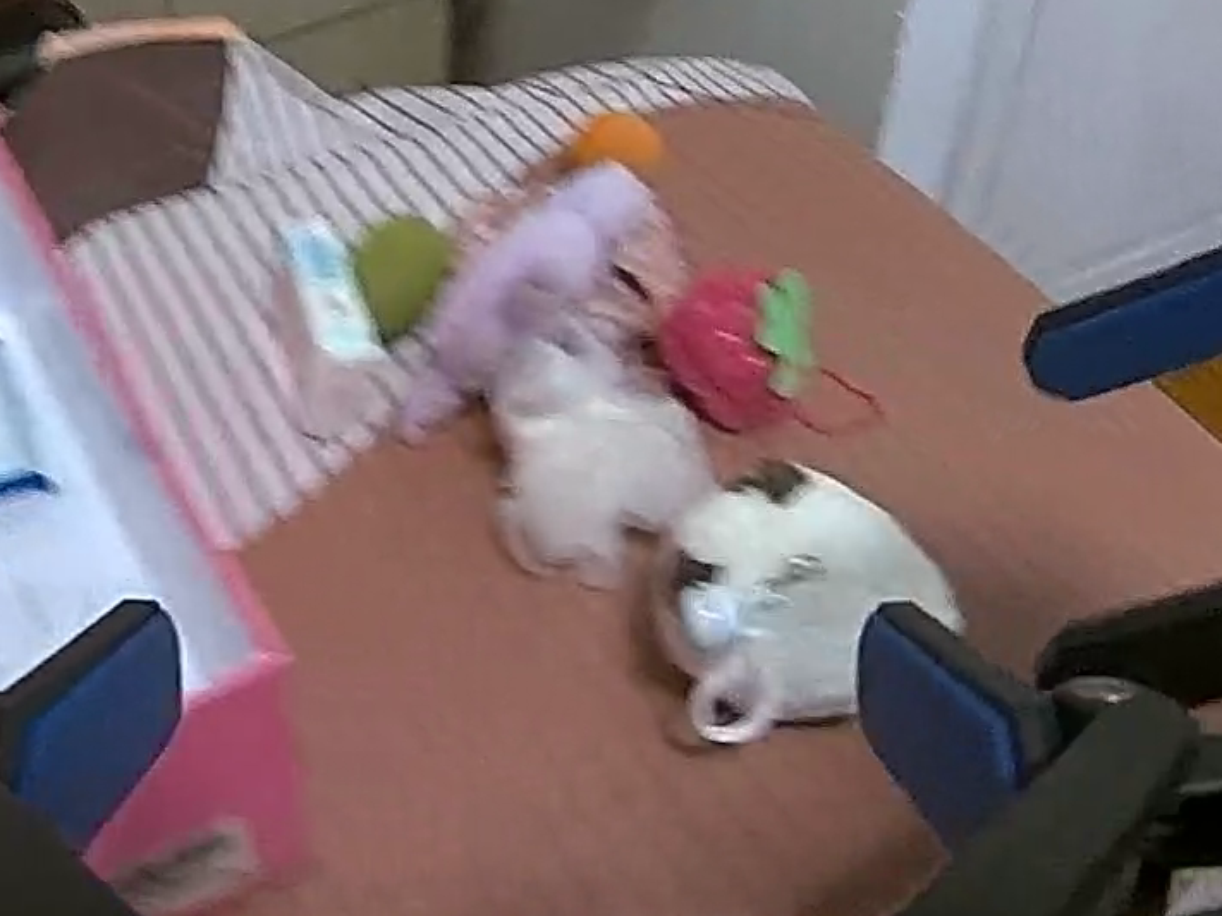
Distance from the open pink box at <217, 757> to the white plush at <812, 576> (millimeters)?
Close to 175 mm.
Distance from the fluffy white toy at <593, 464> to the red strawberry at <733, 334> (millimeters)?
Close to 85 mm.
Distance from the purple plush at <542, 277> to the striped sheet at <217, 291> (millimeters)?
Close to 173 mm.
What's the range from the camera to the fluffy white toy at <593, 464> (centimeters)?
Roughly 41.8 cm.
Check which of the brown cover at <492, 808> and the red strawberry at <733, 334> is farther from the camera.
The red strawberry is further.
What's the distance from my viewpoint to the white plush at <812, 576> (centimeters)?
I'd say 35.3 cm.
